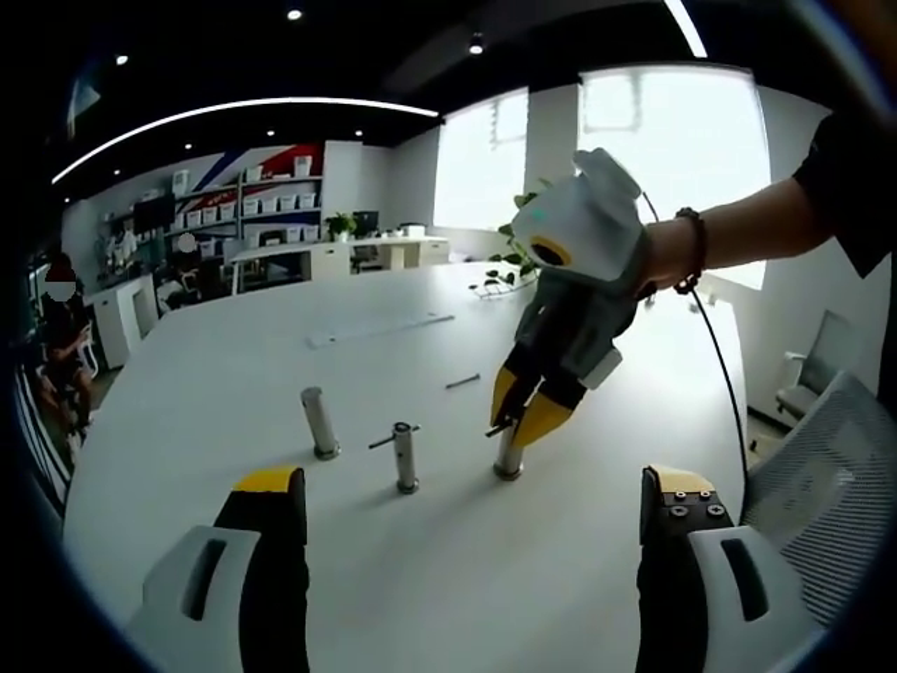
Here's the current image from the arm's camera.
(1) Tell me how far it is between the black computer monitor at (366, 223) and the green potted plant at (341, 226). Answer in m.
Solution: 0.561
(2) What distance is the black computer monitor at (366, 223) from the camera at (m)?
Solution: 3.471
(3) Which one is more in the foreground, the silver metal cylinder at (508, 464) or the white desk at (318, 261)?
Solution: silver metal cylinder
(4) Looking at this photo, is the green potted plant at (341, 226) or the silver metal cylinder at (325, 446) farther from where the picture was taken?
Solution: green potted plant
